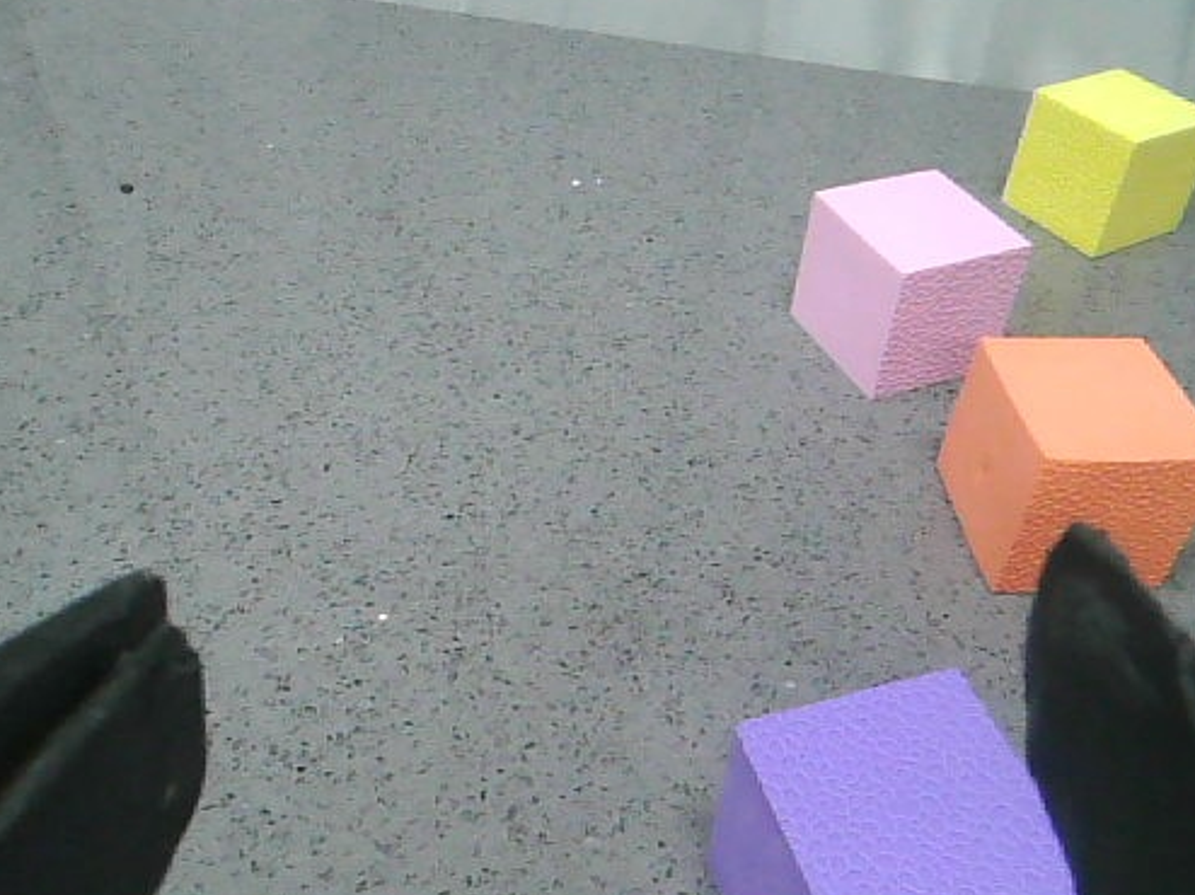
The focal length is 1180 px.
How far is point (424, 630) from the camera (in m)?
0.359
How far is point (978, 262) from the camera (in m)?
0.439
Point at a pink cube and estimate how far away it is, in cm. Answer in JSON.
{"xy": [913, 267], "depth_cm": 42.9}
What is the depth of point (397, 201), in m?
0.548
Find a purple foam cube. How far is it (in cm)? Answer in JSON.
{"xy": [891, 872], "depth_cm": 24.7}
